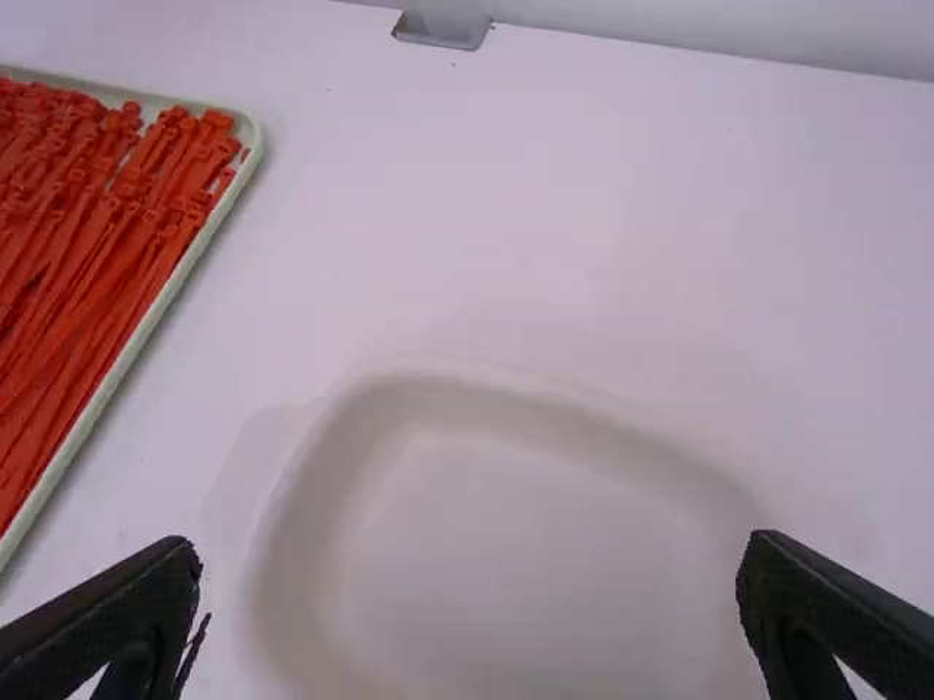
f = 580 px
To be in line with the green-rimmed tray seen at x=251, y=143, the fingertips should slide fourteen centimetres to the left.
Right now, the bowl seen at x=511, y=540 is fifteen centimetres from the gripper tips.
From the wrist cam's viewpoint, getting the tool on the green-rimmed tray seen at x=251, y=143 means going up.
